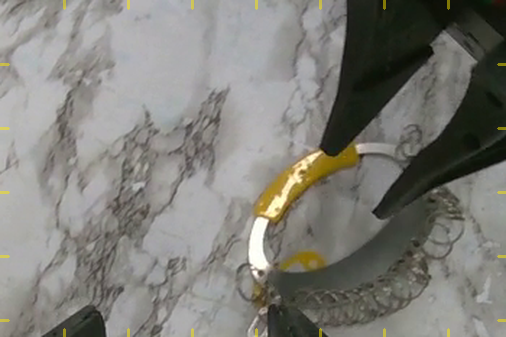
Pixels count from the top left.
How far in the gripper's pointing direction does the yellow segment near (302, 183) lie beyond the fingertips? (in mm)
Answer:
180
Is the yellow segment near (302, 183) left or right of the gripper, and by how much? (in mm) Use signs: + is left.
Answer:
-65
